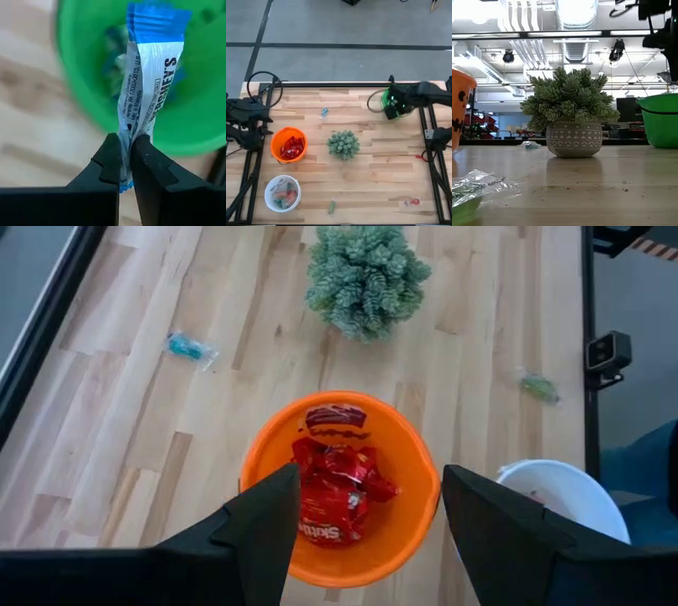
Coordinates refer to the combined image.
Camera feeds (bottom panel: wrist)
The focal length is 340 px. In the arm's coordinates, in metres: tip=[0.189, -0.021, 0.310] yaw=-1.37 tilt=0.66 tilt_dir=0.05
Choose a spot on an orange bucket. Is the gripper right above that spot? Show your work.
Orange bucket: pixel (254, 454)
Where the gripper would land: (325, 510)
Gap right in the image ≈ -0.065 m
Gap up in the image ≈ 0.044 m
Image right, in the arm's axes = (cos(yaw), sin(yaw)) = (cos(-1.37), sin(-1.37)) = (0.199, -0.980)
Image up, in the arm's axes = (-sin(yaw), cos(yaw)) = (0.980, 0.199)
Move = gap right × image right + gap up × image up = -0.065 × (0.199, -0.980) + 0.044 × (0.980, 0.199) = (0.030, 0.072) m
New position = tip + move = (0.189, -0.021) + (0.030, 0.072) = (0.219, 0.051) m
Length of the move = √(0.030² + 0.072²) = 0.078 m
Lined up (within 0.02 m)? 0.078 ≥ 0.02, so no
